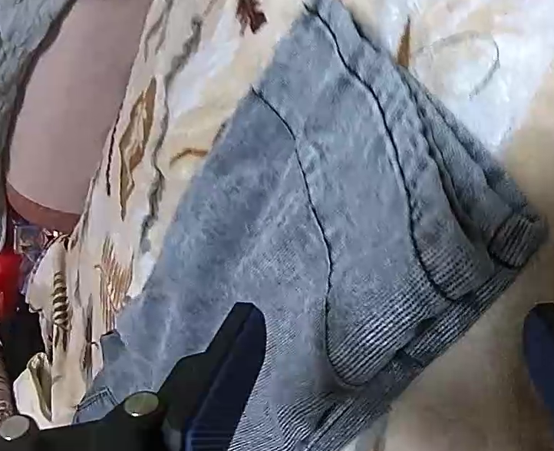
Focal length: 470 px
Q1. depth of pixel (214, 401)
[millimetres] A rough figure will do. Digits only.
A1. 87

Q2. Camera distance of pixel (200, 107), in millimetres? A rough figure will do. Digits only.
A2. 318

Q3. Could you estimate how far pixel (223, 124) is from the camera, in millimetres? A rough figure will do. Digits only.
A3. 289

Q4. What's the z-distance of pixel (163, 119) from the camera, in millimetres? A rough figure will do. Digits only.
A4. 447

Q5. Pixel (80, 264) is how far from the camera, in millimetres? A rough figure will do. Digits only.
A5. 706

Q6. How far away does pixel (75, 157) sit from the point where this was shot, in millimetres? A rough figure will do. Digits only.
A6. 774

